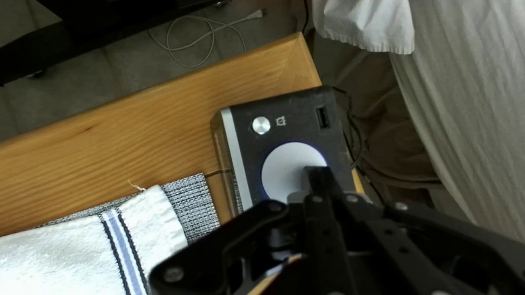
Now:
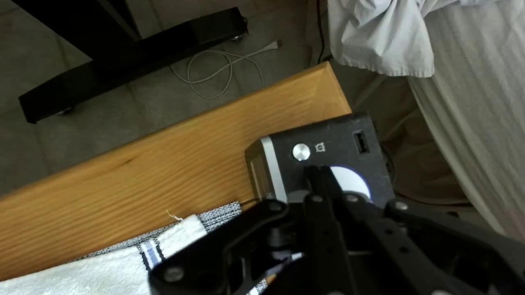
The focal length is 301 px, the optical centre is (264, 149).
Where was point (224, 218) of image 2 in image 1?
[188, 189]
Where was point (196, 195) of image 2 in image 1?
[159, 166]
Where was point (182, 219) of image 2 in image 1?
[145, 189]
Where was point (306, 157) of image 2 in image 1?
[266, 131]
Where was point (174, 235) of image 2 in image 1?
[136, 205]
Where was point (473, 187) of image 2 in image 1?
[444, 165]
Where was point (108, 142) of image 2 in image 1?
[83, 109]
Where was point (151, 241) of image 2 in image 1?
[112, 210]
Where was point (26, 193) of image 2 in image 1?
out of view
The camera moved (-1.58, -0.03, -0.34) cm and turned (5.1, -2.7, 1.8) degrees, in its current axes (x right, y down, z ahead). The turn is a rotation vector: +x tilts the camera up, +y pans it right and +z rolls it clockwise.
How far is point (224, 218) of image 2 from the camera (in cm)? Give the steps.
Same point in image 1: (188, 189)
Lens distortion: small
With the camera's turn undone = (188, 189) rotated by (-5.1, 2.7, -1.8) degrees = (204, 218)
Shift in x = 204 - 224 = -20 px
Pixels from centre = 204 - 264 = -60 px
Depth = (focal length · move right - pixels from centre · move ahead) / shift = (301 · (-1.58) - (-60) · (-0.34)) / (-20) = (-475.58 - 20.4) / (-20) = -495.98 / (-20) = 24.8 cm
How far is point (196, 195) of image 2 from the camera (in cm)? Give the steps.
Same point in image 1: (159, 166)
Lens distortion: small
With the camera's turn undone = (159, 166) rotated by (-5.1, 2.7, -1.8) degrees = (175, 196)
Shift in x = 175 - 196 = -21 px
Pixels from centre = 175 - 264 = -89 px
Depth = (focal length · move right - pixels from centre · move ahead) / shift = (301 · (-1.58) - (-89) · (-0.34)) / (-21) = (-475.58 - 30.26) / (-21) = -505.84 / (-21) = 24.1 cm
